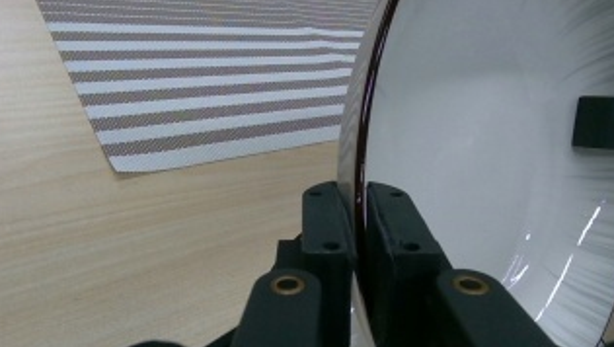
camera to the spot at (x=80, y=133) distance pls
9.4 inches, roughly.

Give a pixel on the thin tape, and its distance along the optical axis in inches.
I can't see the thin tape here.

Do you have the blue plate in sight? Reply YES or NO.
NO

